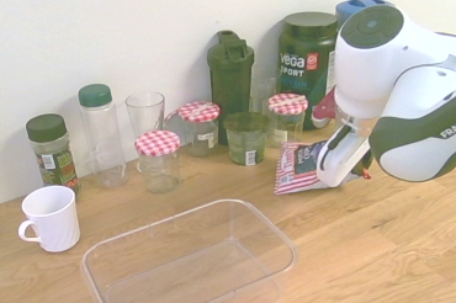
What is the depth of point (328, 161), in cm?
70.0
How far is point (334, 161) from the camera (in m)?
0.694
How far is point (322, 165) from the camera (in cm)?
70.2
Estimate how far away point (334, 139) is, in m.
0.684
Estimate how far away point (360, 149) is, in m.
0.737
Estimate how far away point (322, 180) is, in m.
0.744
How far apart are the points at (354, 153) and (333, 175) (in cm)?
4.9
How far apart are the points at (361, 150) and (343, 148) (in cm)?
6.7
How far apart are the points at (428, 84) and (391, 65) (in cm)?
4.9
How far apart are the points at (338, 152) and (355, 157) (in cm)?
6.2
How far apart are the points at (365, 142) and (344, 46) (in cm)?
20.5
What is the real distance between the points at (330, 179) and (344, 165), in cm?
3.0
